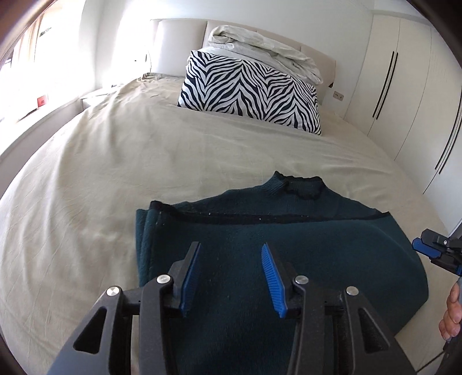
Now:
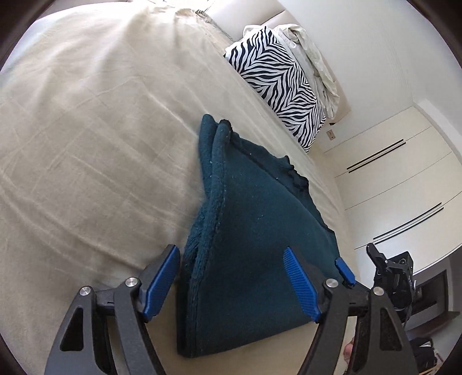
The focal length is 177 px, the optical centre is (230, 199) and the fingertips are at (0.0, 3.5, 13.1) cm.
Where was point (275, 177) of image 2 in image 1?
[259, 217]
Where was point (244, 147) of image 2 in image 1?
[200, 210]
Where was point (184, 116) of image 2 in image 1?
[120, 227]
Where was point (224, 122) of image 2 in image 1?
[152, 206]
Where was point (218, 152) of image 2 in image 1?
[144, 253]
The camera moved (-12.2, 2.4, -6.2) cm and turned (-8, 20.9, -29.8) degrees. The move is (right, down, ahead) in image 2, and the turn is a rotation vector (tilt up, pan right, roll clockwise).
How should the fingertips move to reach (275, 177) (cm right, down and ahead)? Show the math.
Same point in image 1: (259, 217)
Lens distortion: small
Corrected for the turn = (259, 217) rotated by (8, -20.9, 29.8) degrees = (190, 189)
Disparity in x = 190 - 275 = -85 px
Pixels from centre = 190 - 230 = -40 px
Depth = (focal length * move right - pixels from centre * move ahead) / disparity = (177 * (-12.2) - (-40) * (-6.2)) / (-85) = (-2159.4 - 248) / (-85) = -2407.4 / (-85) = 28.3 cm
Right of the camera: about 7.4 cm
Down from the camera: about -3.7 cm
Offset = (right, down, depth) - fingertips = (7.4, -3.7, 28.3) - (0.0, 3.5, 13.1) = (7.4, -7.2, 15.2) cm
Would closing now pinch that exact spot? no
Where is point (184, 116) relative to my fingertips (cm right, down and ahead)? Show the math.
Same point in image 1: (120, 227)
Lens distortion: too large to triangulate
Depth by eye: about 17.3 cm
Right of the camera: about -5.0 cm
Down from the camera: about -9.0 cm
Offset = (right, down, depth) - fingertips = (-5.0, -9.0, 17.3) - (0.0, 3.5, 13.1) = (-5.0, -12.5, 4.2) cm
Would closing now pinch that exact spot? no
